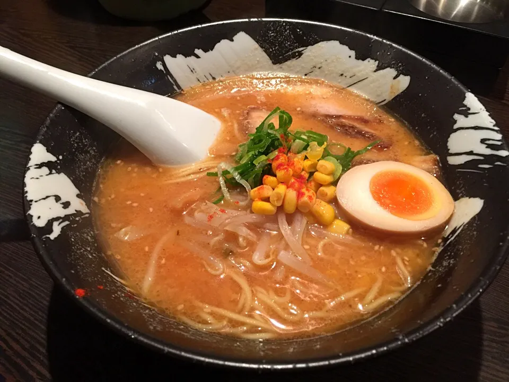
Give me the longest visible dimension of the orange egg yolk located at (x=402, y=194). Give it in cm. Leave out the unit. 3.0
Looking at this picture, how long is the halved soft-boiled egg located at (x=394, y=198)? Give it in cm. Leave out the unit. 5.3
